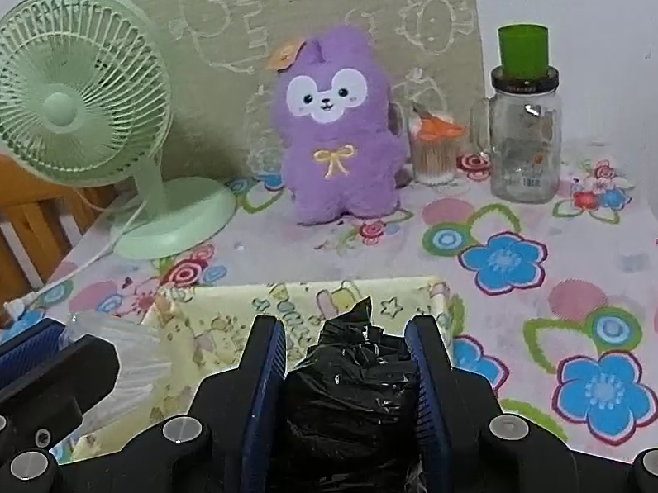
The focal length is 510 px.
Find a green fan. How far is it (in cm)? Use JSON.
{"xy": [73, 71], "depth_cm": 41.4}
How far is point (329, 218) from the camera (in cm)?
56.3
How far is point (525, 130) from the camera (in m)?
0.49
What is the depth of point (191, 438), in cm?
7.4
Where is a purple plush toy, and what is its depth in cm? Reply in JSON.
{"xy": [344, 157], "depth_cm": 53.7}
